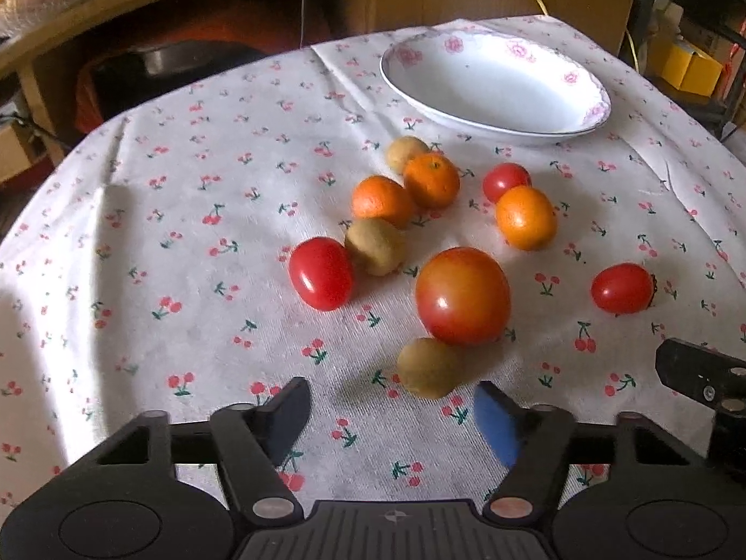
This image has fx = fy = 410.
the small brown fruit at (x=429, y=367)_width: 2.6 cm
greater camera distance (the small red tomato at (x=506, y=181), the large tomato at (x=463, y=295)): The small red tomato
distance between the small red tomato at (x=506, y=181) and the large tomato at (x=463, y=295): 9.4 cm
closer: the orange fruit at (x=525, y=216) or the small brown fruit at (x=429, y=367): The small brown fruit
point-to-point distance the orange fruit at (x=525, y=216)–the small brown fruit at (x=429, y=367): 9.4 cm
